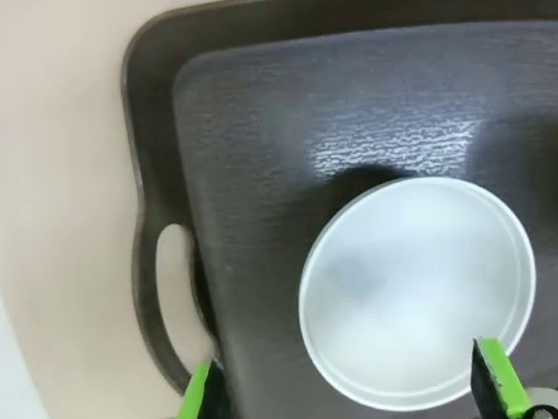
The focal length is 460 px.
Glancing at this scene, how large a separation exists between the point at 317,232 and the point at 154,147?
97mm

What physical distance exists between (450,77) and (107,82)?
18.5 centimetres

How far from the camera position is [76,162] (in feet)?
0.73

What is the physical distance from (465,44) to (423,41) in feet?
0.09

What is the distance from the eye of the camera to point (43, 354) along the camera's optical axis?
23.8cm

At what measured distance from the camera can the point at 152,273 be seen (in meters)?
0.24

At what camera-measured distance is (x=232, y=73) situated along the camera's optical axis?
224 millimetres

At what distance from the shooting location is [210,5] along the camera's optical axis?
0.21 meters

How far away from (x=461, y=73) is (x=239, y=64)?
12.5cm

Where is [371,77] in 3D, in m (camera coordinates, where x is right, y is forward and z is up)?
(0.049, 0.233, 0.070)

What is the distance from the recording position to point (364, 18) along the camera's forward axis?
225mm

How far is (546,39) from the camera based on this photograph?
243 mm

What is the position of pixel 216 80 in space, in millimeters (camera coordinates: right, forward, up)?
(-32, 224, 65)

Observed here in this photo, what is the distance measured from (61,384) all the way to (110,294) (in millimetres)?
72

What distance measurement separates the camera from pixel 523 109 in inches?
9.83

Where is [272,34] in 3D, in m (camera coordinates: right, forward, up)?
(-0.004, 0.221, 0.088)

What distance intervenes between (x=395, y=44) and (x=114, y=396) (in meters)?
0.26

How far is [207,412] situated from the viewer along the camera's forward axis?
0.374 ft
